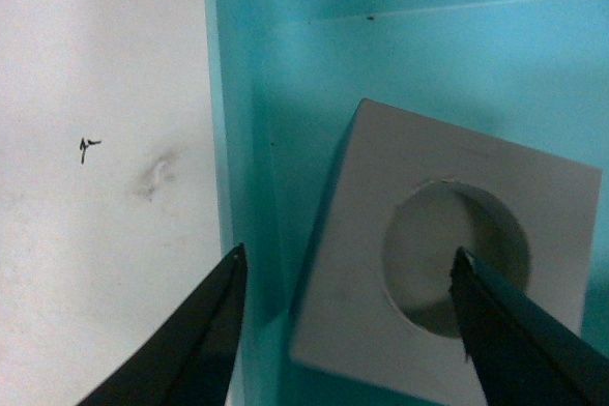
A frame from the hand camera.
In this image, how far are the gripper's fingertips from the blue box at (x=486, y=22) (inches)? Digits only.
8.1

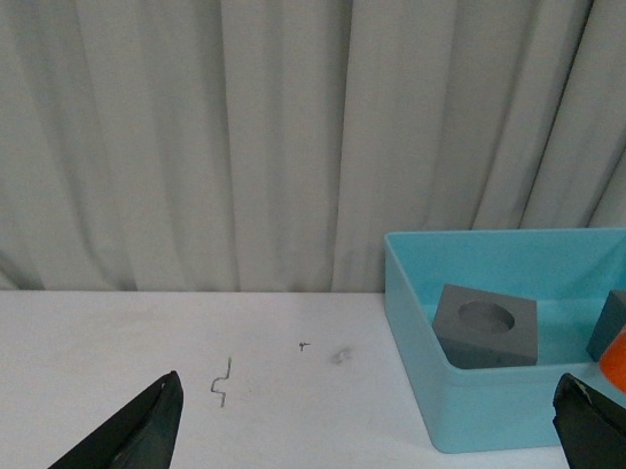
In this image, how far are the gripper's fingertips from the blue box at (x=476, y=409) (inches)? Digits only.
11.4

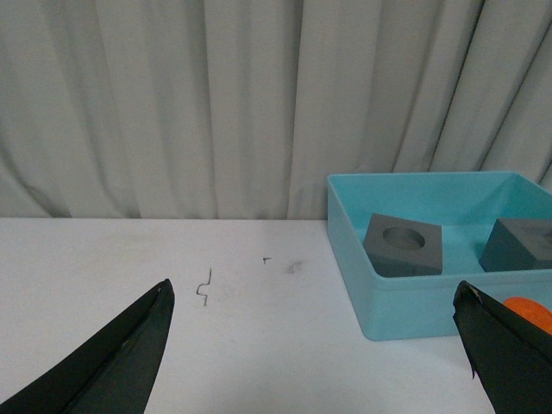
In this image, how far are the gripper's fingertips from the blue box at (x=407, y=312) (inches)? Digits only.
11.9

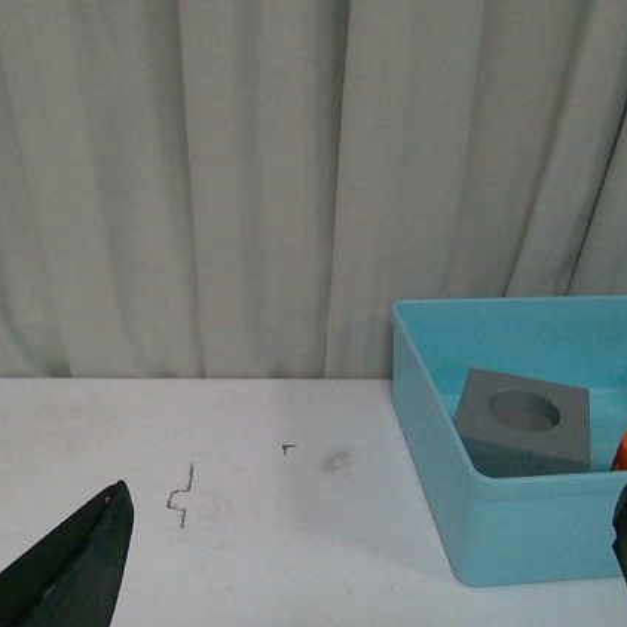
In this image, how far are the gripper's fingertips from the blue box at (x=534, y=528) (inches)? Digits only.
11.6

